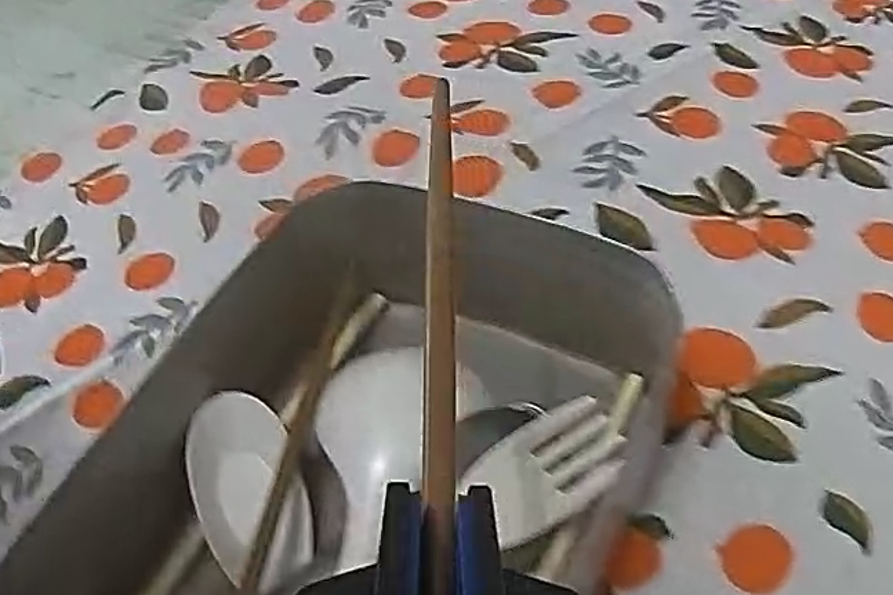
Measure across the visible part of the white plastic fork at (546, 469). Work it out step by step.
True span ≈ 2.6 cm
Edge pixels: (519, 429), (576, 513)
Span in the image = √((576 - 519)² + (513 - 429)²) = 102 px
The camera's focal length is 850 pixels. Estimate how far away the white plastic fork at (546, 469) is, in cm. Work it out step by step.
Distance = focal length · true span / span in the image = 850 · 2.6 / 102 = 21.7 cm
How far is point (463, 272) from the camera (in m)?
0.27
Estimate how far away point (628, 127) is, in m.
0.35
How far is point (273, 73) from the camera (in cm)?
41.3
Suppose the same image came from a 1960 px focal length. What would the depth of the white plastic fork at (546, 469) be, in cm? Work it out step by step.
Distance = focal length · true span / span in the image = 1960 · 2.6 / 102 = 50.0 cm
